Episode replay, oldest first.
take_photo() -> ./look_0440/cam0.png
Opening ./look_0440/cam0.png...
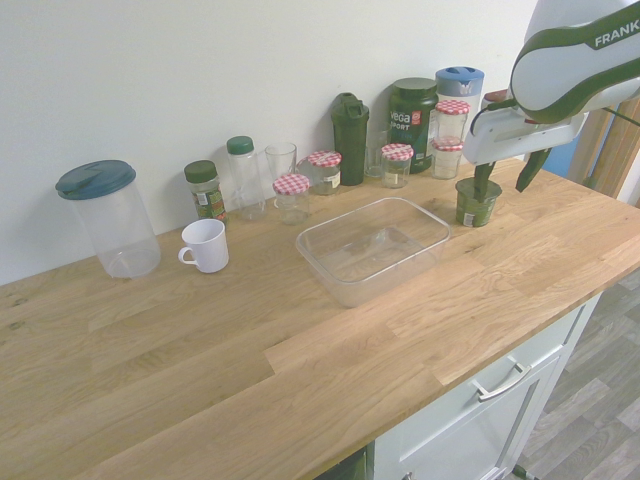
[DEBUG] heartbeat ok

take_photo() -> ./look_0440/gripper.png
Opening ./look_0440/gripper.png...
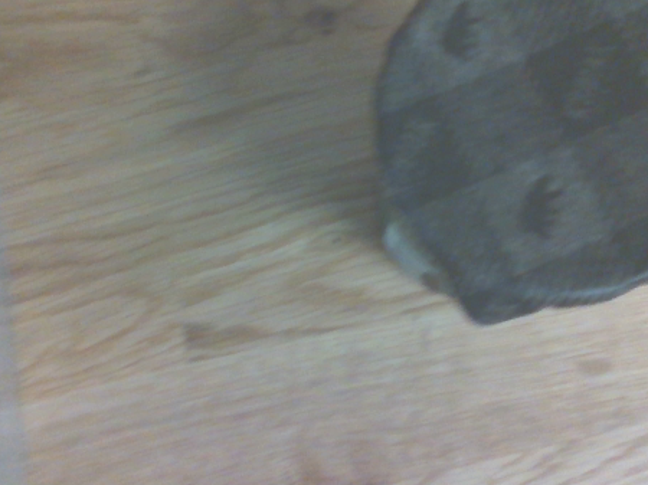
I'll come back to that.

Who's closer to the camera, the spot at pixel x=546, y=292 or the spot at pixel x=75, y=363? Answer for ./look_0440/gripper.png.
The spot at pixel x=546, y=292.

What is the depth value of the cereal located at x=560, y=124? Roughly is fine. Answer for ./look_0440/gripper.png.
23 centimeters.

